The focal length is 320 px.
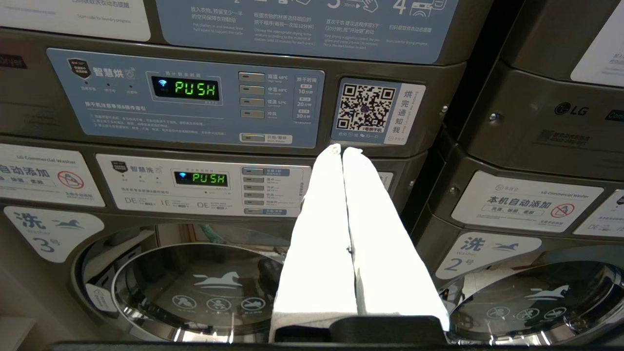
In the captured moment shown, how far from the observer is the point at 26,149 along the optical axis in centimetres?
41.0

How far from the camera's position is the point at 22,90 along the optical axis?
35.3 cm

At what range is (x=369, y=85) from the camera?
0.365 metres

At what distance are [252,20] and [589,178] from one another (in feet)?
1.635

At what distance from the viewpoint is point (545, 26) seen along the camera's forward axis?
0.345 meters

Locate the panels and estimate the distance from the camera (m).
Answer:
[221,117], 0.373 m

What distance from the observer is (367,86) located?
366 mm

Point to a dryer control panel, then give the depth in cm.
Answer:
(185, 97), 35.5 cm

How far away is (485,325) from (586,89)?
668 millimetres

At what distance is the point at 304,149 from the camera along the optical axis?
1.365ft

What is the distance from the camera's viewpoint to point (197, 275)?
0.641 metres

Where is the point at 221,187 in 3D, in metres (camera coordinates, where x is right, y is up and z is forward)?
(-0.128, -0.011, 0.449)

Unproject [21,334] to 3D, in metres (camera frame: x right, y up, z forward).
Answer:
(-0.636, -0.337, 0.702)

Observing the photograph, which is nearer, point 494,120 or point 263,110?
point 263,110

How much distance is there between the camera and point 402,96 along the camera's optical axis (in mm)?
379

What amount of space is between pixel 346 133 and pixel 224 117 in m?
0.150

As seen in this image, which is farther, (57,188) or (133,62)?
(57,188)

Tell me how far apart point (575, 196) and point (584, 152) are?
0.294 feet

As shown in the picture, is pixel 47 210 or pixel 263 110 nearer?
pixel 263 110
